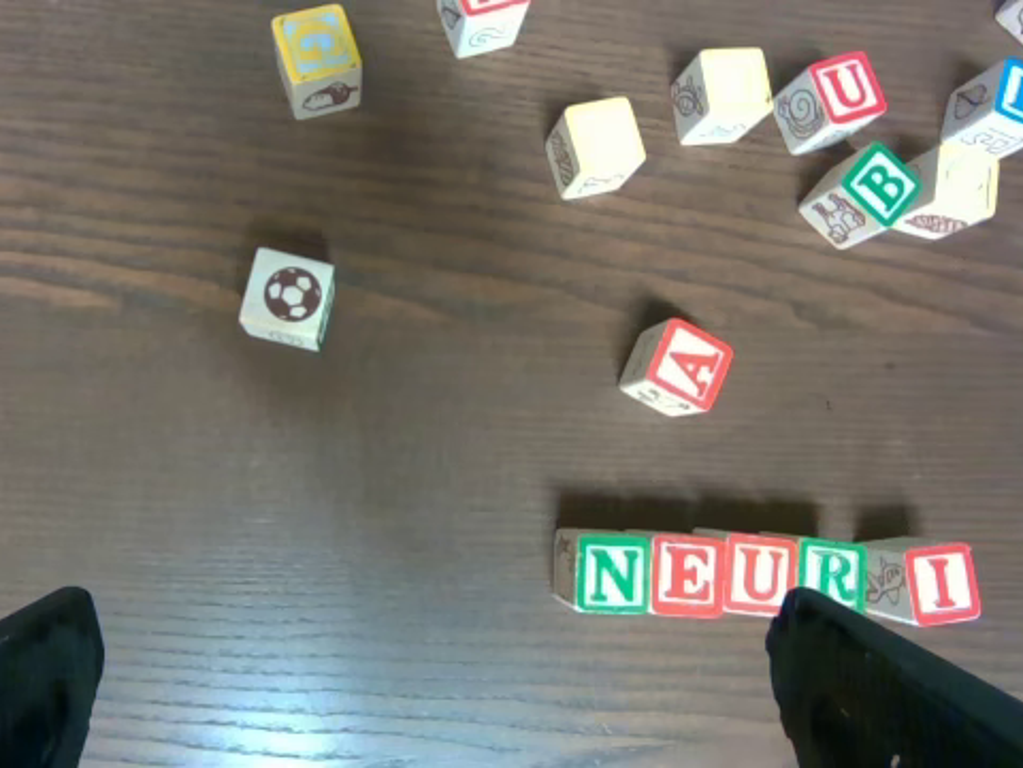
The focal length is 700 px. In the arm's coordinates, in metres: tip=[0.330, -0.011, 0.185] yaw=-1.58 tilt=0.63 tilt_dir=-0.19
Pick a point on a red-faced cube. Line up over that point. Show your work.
Red-faced cube: pixel (687, 555)
Spot straight below the gripper: (363, 542)
Error right in the image ≈ 0.126 m
Error up in the image ≈ -0.003 m
Image right, in the arm's axes = (cos(yaw), sin(yaw)) = (cos(-1.58), sin(-1.58)) = (-0.009, -1.000)
Image up, in the arm's axes = (-sin(yaw), cos(yaw)) = (1.000, -0.009)
Move = error right × image right + error up × image up = 0.126 × (-0.009, -1.000) + (-0.003) × (1.000, -0.009) = (-0.004, -0.126) m
New position = tip + move = (0.330, -0.011) + (-0.004, -0.126) = (0.326, -0.137) m
Length of the move = √((-0.004)² + (-0.126)²) = 0.126 m
Already lined up (within 0.02 m)? 0.126 ≥ 0.02, so no
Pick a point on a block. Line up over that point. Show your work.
Block: pixel (312, 33)
Spot straight below the gripper: (363, 542)
Error right in the image ≈ -0.027 m
Error up in the image ≈ 0.202 m
Image right, in the arm's axes = (cos(yaw), sin(yaw)) = (cos(-1.58), sin(-1.58)) = (-0.009, -1.000)
Image up, in the arm's axes = (-sin(yaw), cos(yaw)) = (1.000, -0.009)
Move = error right × image right + error up × image up = -0.027 × (-0.009, -1.000) + 0.202 × (1.000, -0.009) = (0.202, 0.025) m
New position = tip + move = (0.330, -0.011) + (0.202, 0.025) = (0.532, 0.014) m
Length of the move = √(0.202² + 0.025²) = 0.204 m
Already lined up (within 0.02 m)? 0.204 ≥ 0.02, so no
